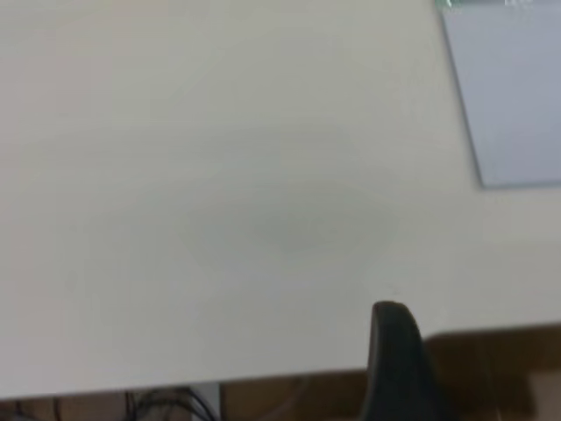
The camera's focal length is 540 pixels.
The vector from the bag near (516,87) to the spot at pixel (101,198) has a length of 0.43 meters.
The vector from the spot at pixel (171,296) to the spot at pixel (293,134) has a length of 0.20 meters.
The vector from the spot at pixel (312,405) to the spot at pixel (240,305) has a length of 0.75 meters.
